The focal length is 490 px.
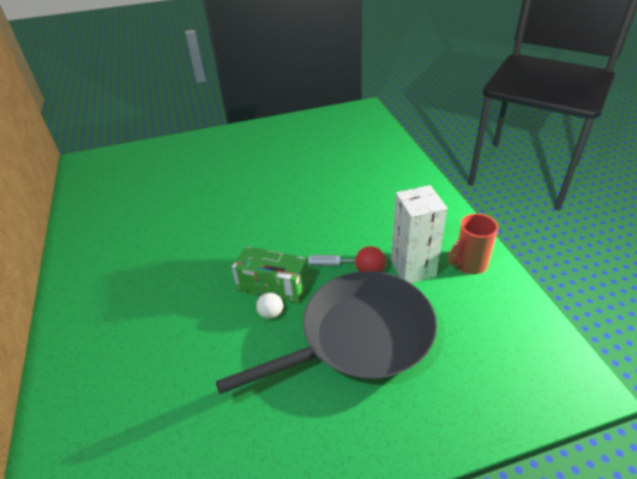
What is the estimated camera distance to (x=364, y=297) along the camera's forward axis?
0.972 meters

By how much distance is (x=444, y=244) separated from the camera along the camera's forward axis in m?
1.077

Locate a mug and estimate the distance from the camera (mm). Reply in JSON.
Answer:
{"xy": [474, 246], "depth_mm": 956}

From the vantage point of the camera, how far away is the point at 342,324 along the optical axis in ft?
3.033

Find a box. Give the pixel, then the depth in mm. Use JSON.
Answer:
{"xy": [271, 274], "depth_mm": 938}

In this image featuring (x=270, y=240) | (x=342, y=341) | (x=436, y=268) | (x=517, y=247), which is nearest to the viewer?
(x=342, y=341)

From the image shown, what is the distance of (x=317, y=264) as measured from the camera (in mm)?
1039

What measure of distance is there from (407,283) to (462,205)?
335mm

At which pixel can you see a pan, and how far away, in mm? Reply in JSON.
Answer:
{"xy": [358, 329], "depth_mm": 914}

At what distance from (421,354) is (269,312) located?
288 millimetres

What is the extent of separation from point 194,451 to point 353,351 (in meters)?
0.308

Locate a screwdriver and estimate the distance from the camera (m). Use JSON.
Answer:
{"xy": [326, 261], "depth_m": 1.033}

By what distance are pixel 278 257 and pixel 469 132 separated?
1913mm

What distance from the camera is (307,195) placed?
123.4 cm

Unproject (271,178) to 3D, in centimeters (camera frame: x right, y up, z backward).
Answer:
(-12.3, 16.1, -129.6)

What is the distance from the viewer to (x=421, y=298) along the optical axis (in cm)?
91.6

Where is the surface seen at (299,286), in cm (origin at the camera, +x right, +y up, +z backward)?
(-3.7, -9.1, -94.8)

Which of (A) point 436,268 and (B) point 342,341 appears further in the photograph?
(A) point 436,268

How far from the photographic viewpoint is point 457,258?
39.73 inches

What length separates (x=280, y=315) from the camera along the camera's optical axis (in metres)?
0.955
